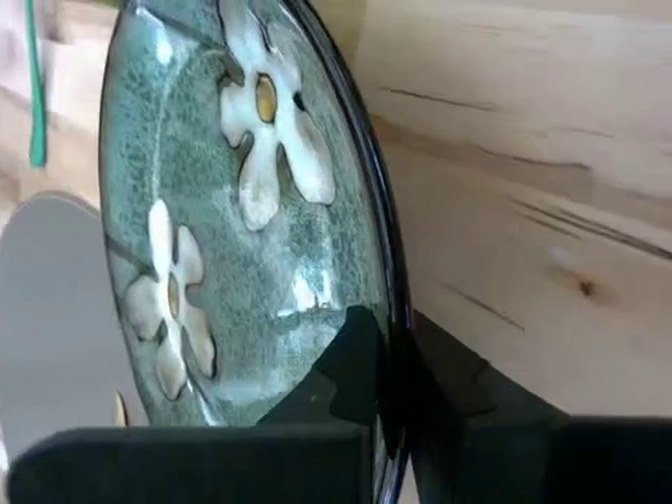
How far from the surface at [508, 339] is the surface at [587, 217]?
4.4 cm
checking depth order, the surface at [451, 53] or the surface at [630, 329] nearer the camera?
the surface at [630, 329]
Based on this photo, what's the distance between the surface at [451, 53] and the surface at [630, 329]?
9.7 cm
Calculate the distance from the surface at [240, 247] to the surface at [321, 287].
5.0 cm
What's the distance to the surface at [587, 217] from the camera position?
12.5 cm
